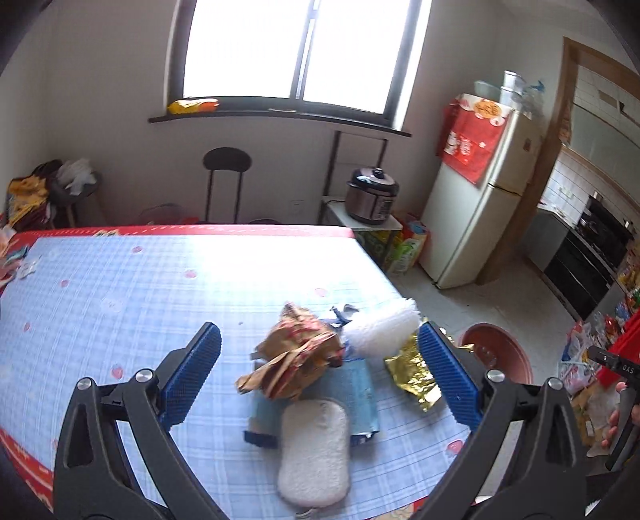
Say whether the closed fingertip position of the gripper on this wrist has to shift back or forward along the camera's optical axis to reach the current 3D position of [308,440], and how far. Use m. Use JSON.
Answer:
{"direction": "forward", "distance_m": 0.106}

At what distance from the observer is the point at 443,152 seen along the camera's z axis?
4.907 ft

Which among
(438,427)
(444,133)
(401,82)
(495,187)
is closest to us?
(438,427)

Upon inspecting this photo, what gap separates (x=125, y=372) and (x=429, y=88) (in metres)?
1.936

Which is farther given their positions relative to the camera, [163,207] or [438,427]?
[163,207]

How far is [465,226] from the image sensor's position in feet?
4.605

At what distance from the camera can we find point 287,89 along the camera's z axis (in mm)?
1187

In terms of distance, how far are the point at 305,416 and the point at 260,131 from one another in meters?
1.292

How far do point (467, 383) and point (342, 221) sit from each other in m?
1.291

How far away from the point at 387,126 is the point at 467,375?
5.778 ft

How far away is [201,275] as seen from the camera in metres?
0.461

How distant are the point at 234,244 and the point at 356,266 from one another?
288mm

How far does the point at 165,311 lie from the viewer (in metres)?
0.376

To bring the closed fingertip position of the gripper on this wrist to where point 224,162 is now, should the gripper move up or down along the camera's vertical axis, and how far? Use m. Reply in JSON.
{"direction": "up", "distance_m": 0.481}

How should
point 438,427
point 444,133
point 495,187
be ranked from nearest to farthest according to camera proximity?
point 438,427, point 495,187, point 444,133

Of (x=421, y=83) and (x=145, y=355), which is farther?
(x=421, y=83)

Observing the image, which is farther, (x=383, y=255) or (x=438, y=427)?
(x=383, y=255)

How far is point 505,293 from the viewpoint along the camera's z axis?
181.6 cm

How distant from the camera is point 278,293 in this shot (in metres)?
0.464

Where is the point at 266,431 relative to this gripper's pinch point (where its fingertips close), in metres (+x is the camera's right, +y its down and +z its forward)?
(-0.067, 0.185, 0.116)

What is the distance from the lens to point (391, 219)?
144.5cm

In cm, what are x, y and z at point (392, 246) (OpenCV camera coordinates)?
(49.4, -7.2, 165.0)

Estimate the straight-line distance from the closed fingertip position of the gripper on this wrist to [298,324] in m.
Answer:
0.196

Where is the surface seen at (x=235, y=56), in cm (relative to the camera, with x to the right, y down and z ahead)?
(-45.7, -108.2, 94.7)

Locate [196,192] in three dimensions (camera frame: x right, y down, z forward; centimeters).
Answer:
(-70.6, -36.4, 124.6)

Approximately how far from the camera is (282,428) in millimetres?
247

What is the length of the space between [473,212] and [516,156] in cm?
48.4
